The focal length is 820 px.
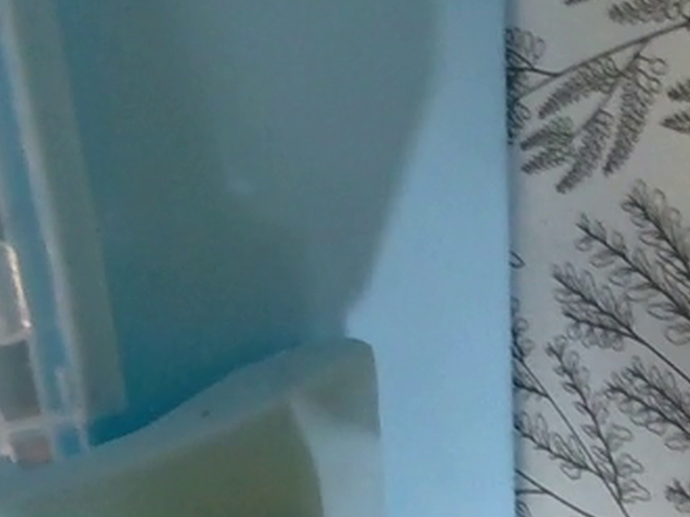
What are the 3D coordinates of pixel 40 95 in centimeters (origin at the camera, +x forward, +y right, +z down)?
(7.7, -2.8, -1.5)

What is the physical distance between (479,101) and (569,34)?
0.59 inches

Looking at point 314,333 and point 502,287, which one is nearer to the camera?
point 314,333

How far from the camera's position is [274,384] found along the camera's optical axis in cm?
9.1

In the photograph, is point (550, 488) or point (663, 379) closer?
point (663, 379)

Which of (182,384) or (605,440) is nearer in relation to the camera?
(182,384)

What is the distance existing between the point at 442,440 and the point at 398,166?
1.73 inches

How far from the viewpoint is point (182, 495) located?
0.080m

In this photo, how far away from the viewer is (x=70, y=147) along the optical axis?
8.0 cm

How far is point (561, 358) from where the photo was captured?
12.5cm

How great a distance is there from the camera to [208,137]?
0.090m

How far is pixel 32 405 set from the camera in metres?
0.083

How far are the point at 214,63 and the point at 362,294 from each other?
0.035 m

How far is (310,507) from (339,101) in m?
0.048

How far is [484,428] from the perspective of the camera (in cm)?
13.3

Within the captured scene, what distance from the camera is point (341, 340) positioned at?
0.102 m

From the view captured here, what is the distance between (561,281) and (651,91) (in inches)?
1.30

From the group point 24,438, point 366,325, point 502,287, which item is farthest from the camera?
point 502,287

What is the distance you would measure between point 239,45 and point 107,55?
15mm

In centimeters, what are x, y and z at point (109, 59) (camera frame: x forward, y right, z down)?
(8.2, -2.3, -2.0)

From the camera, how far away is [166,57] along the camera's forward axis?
8.5cm

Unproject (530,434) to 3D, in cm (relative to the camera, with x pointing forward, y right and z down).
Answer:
(13.5, 3.1, 2.9)

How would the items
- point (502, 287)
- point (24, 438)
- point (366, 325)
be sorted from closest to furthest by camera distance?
point (24, 438) → point (366, 325) → point (502, 287)
